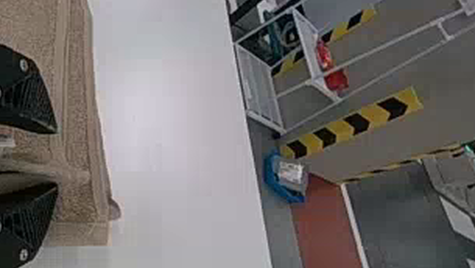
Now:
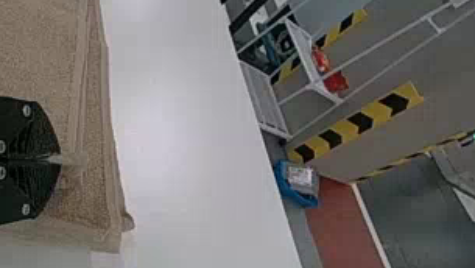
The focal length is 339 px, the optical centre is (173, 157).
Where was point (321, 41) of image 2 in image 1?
[327, 36]
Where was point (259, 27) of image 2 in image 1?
[266, 15]
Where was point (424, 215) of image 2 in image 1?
[407, 221]
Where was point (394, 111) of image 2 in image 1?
[392, 115]
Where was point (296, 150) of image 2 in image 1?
[289, 145]
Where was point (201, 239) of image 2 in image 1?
[160, 243]
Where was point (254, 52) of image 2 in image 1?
[258, 40]
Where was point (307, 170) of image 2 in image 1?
[298, 167]
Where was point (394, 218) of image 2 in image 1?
[378, 222]
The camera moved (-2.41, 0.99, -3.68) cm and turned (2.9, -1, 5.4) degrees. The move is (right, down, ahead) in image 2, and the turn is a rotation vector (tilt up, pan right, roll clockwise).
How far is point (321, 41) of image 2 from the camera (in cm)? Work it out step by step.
In image 1: (327, 36)
Lens distortion: small
Without the rotation = (327, 36) rotated by (-2.9, 1, -5.4) degrees = (320, 40)
Shift in x = 320 - 321 = -1 px, too small to triangulate
Estimated depth ≈ 223.4 cm
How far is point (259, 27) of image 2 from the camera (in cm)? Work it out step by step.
In image 1: (266, 15)
Lens distortion: small
Without the rotation = (266, 15) rotated by (-2.9, 1, -5.4) degrees = (258, 26)
Shift in x = 258 - 259 = -1 px, too small to triangulate
Estimated depth ≈ 275.0 cm
